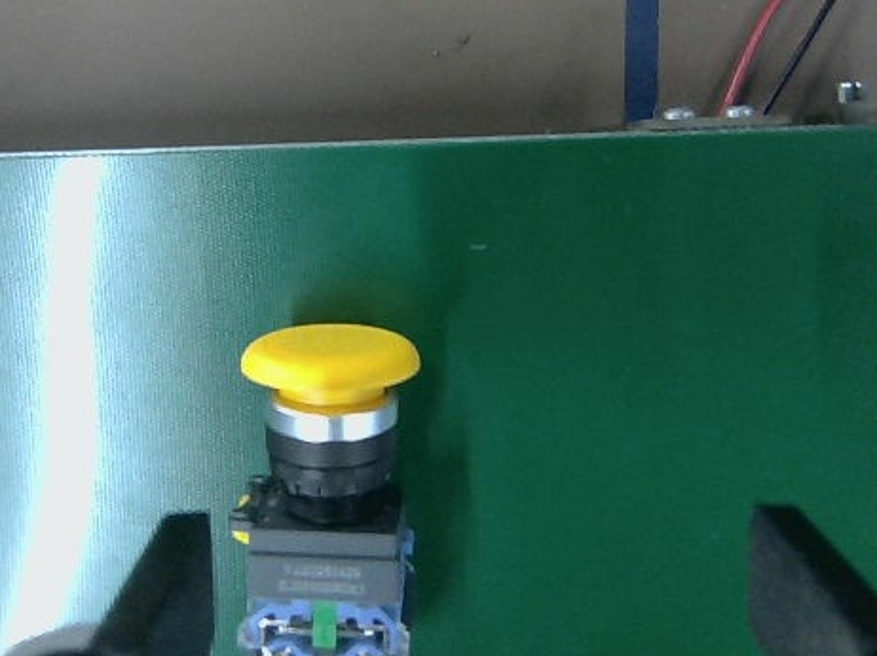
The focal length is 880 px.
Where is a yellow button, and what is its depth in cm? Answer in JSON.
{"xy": [333, 366], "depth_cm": 19.3}
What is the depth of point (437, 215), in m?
0.212
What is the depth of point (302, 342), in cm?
20.4
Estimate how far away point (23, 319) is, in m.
0.219
